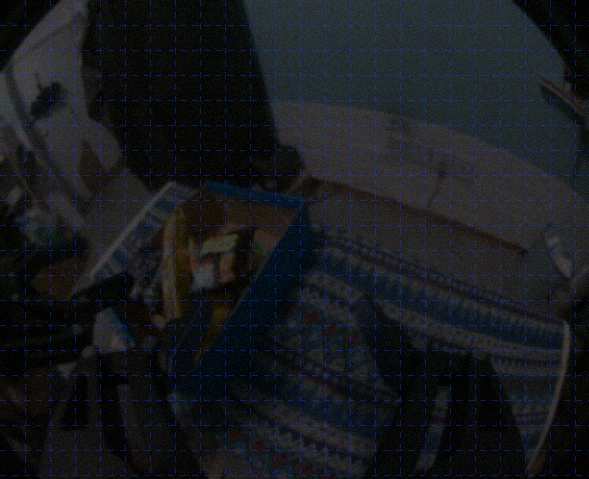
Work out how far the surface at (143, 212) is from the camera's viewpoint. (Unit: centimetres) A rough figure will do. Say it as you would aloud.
fifty-nine centimetres
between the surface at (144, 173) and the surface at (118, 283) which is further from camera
the surface at (144, 173)
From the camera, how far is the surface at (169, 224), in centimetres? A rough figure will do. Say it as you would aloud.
thirty-three centimetres
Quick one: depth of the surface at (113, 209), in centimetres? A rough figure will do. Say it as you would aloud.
one hundred forty-eight centimetres
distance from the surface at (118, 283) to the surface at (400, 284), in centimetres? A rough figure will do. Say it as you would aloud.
thirty-seven centimetres
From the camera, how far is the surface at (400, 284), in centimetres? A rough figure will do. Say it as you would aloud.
thirty-three centimetres
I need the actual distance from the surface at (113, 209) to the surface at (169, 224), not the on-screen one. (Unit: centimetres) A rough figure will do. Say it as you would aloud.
one hundred seventy-one centimetres
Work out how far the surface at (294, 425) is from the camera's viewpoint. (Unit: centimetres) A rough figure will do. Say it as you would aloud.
twenty-three centimetres
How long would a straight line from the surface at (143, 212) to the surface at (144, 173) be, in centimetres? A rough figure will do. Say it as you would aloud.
twenty-six centimetres
